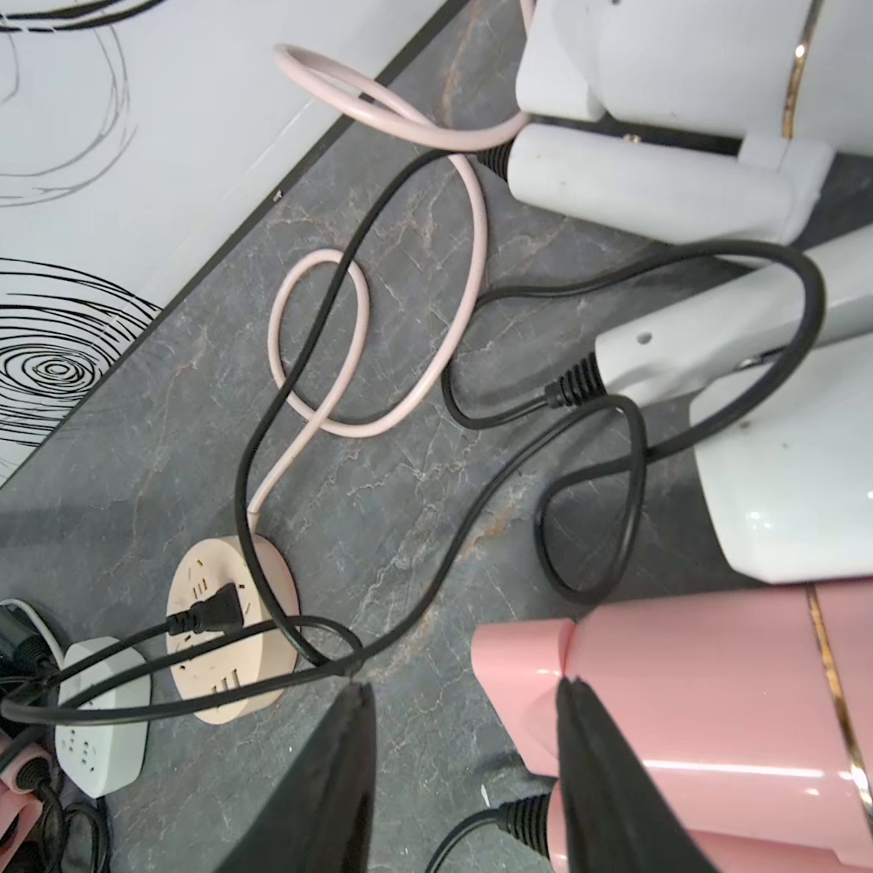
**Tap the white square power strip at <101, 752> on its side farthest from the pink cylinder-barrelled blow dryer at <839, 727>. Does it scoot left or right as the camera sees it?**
right

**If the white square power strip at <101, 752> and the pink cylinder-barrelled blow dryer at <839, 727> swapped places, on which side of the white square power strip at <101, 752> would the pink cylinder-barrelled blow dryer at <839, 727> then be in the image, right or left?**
left

